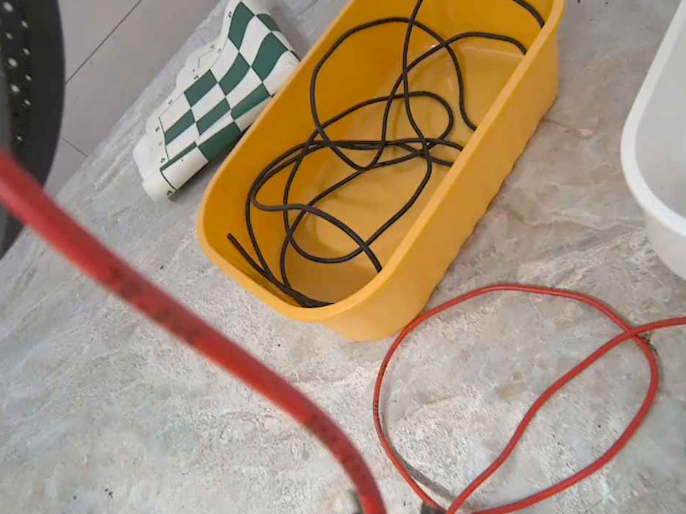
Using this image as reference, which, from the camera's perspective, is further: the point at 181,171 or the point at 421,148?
the point at 181,171

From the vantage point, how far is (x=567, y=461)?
0.21m

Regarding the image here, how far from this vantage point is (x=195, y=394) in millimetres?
346

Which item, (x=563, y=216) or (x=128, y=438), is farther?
(x=128, y=438)

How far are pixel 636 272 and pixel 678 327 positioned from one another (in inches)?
1.26

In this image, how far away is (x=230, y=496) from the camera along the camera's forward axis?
29.5cm

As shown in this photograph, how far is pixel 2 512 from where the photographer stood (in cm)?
38.7

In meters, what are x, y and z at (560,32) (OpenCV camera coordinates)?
(0.155, -0.149, 0.334)

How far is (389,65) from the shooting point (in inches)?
15.13

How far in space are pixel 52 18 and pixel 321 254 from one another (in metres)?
0.24

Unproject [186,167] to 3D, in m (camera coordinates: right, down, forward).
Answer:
(-0.131, -0.071, 0.437)

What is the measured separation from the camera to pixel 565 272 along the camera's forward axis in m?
0.25

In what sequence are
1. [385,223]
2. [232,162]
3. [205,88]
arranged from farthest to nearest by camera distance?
[205,88]
[232,162]
[385,223]

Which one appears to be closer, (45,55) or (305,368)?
(45,55)

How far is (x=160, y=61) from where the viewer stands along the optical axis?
2.216 feet

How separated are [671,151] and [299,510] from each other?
268mm

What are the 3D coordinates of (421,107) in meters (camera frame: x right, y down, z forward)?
(0.059, -0.103, 0.361)

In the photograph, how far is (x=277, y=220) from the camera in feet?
1.18

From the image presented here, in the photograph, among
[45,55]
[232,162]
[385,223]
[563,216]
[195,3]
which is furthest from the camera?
[195,3]

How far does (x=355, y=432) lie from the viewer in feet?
0.90

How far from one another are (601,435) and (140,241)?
40.3cm

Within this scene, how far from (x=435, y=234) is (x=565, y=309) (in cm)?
7.8

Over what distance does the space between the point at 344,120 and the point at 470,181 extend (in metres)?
0.15
